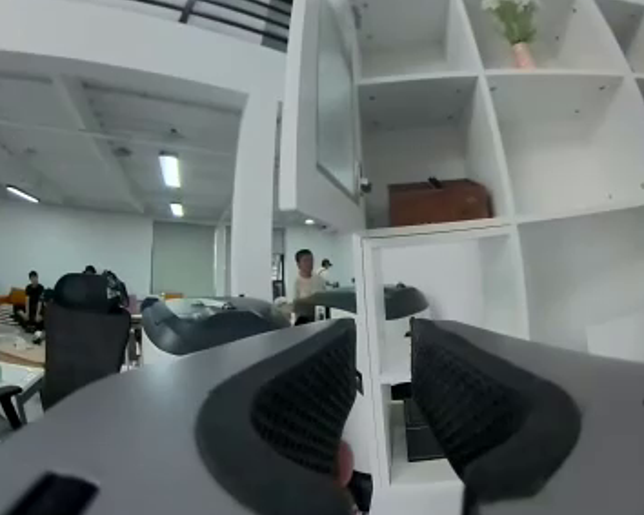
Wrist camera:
<question>How far away does pixel [419, 139] sit from the point where this was shot? I need it in m. Leave out the unit.</question>
<answer>0.65</answer>
<question>what is distance of pixel [217, 71] to the camera
I need it in m. Leave out the unit.</question>
<answer>1.55</answer>
<question>Tell me if pixel [388, 292] is nearer to the camera than 0.5 metres. (Y/N)</question>
<answer>N.</answer>
<question>Which lies at the greater depth: pixel [204, 242] or pixel [528, 100]?</question>
<answer>pixel [204, 242]</answer>
<question>which of pixel [201, 50] and pixel [375, 124] does the camera see from farther away</question>
<answer>pixel [201, 50]</answer>
<question>For the log: distance between pixel [419, 139] and pixel [528, 100]? I need it in m. Leave out the unit.</question>
<answer>0.31</answer>
